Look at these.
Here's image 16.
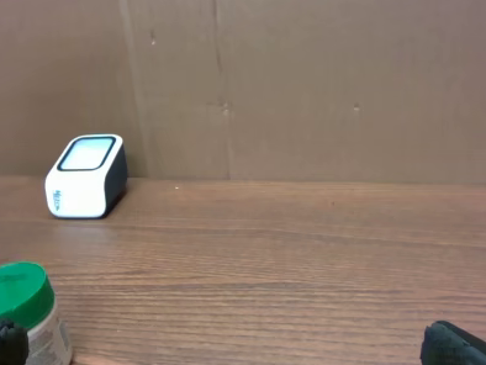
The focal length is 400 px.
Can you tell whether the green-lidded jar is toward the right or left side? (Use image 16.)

left

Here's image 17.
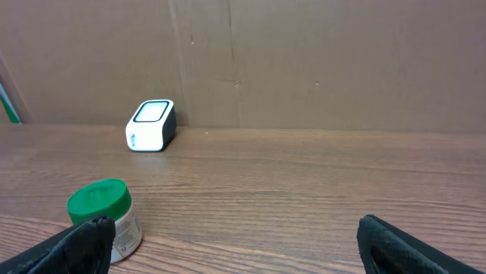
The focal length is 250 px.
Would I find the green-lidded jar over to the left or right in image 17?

left

